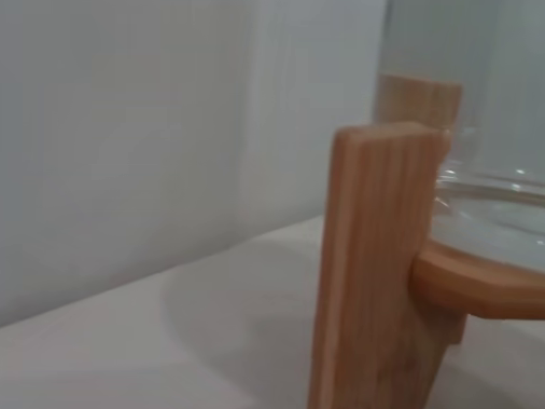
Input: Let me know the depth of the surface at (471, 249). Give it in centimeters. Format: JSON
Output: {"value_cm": 22.2}
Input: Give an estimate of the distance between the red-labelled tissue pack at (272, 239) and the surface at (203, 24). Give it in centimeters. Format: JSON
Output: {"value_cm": null}
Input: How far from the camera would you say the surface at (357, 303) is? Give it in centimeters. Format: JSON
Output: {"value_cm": 20.7}
